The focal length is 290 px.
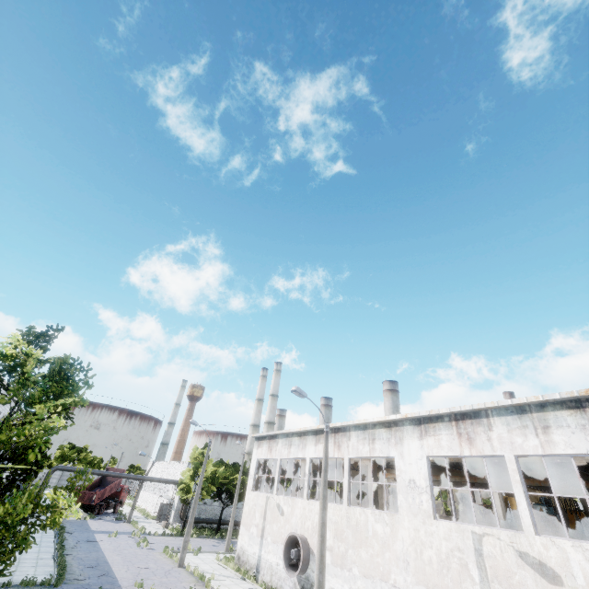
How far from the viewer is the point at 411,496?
15.0 metres

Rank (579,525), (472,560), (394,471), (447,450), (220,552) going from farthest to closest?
(394,471) > (220,552) > (579,525) > (447,450) > (472,560)

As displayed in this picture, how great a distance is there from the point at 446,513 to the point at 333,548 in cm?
2759

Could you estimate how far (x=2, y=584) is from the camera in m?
15.3

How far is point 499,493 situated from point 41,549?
32.0 metres

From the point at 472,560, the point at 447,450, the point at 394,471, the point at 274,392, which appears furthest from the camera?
the point at 274,392

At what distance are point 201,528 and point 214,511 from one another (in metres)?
4.38

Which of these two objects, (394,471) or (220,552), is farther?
(394,471)

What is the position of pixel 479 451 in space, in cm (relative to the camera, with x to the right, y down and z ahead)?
(839, 710, 1333)

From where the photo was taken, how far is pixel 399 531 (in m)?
14.8

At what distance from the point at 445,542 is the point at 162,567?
69.7ft

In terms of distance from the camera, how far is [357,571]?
15719 millimetres

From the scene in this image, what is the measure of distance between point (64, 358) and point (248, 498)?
2358cm

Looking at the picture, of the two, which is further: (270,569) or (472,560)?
(270,569)

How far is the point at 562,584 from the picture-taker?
9.84m

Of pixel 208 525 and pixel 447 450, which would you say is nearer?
pixel 447 450

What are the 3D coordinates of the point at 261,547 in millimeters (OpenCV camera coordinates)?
(-2498, 19314, 22516)

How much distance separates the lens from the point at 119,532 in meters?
32.5

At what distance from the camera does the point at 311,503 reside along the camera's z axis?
20.2m

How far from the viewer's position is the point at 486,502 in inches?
1275

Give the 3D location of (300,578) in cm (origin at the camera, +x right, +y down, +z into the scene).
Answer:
(38, 1782, 1848)

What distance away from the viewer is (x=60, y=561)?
19.7 meters

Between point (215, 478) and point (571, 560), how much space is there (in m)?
39.0
